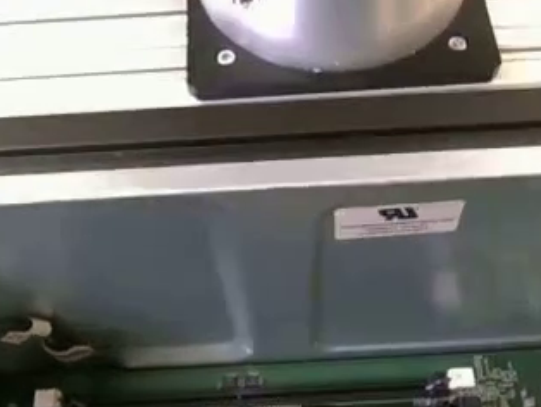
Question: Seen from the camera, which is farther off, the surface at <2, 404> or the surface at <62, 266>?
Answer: surface at <2, 404>

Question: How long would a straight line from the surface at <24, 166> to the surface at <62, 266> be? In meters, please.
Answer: 0.06

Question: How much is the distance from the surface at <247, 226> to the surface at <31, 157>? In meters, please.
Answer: 0.05

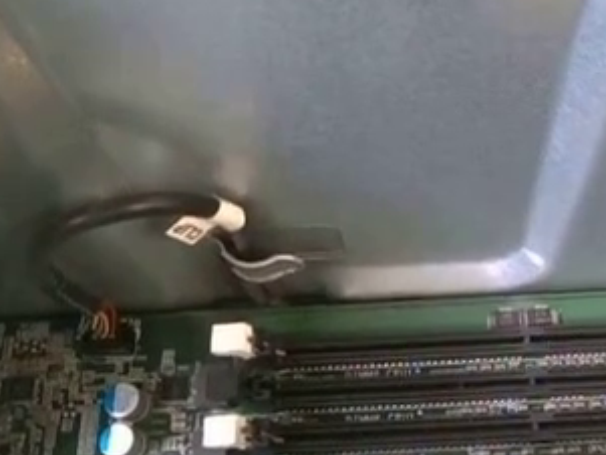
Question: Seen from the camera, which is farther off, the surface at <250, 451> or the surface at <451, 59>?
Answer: surface at <250, 451>

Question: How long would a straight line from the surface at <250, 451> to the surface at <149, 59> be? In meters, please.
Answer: 0.09

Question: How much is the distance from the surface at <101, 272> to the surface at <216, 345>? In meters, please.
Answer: 0.03

